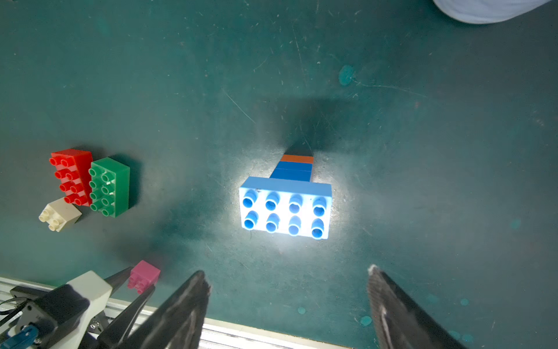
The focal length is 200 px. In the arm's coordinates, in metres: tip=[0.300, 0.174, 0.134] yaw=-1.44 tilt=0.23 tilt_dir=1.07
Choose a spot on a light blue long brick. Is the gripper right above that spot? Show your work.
Light blue long brick: pixel (285, 208)
Going straight down, the gripper lands at: (292, 232)
Gap right in the picture ≈ -0.006 m
Gap up in the picture ≈ 0.015 m
Picture right, in the arm's axes = (cos(yaw), sin(yaw)) = (cos(-1.44), sin(-1.44)) = (0.130, -0.991)
Picture up, in the arm's axes = (-sin(yaw), cos(yaw)) = (0.991, 0.130)
Move = gap right * picture right + gap up * picture up = -0.006 * (0.130, -0.991) + 0.015 * (0.991, 0.130) = (0.014, 0.008) m
New position = tip + move = (0.300, 0.174) + (0.014, 0.008) = (0.314, 0.182) m
Distance to move = sqrt(0.014^2 + 0.008^2) = 0.016 m
Lined up (within 0.02 m)? 0.016 < 0.02, so yes
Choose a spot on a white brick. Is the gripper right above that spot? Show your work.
White brick: pixel (60, 214)
Going straight down, the gripper lands at: (292, 232)
Gap right in the picture ≈ -0.342 m
Gap up in the picture ≈ -0.064 m (measured in the arm's xy plane; from this camera angle, the point appears above the landing spot)
Picture right, in the arm's axes = (cos(yaw), sin(yaw)) = (cos(-1.44), sin(-1.44)) = (0.130, -0.991)
Picture up, in the arm's axes = (-sin(yaw), cos(yaw)) = (0.991, 0.130)
Move = gap right * picture right + gap up * picture up = -0.342 * (0.130, -0.991) + (-0.064) * (0.991, 0.130) = (-0.108, 0.331) m
New position = tip + move = (0.300, 0.174) + (-0.108, 0.331) = (0.192, 0.505) m
Distance to move = sqrt((-0.108)^2 + 0.331^2) = 0.348 m
Lined up (within 0.02 m)? 0.348 >= 0.02, so no
